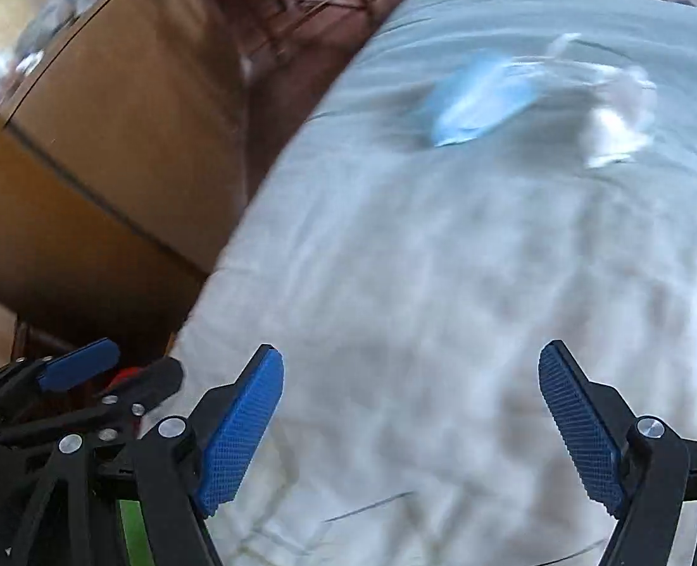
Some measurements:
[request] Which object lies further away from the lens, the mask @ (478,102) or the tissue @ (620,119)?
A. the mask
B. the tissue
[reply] A
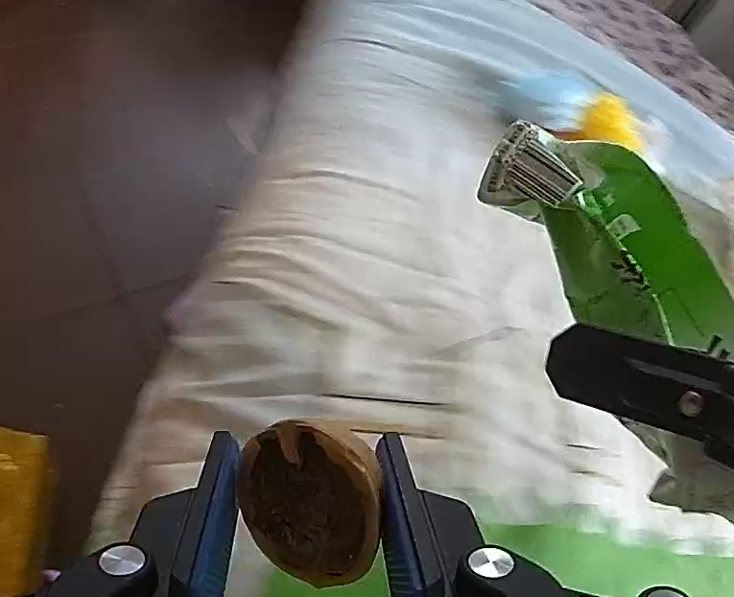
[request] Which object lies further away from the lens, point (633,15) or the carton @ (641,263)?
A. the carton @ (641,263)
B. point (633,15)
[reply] B
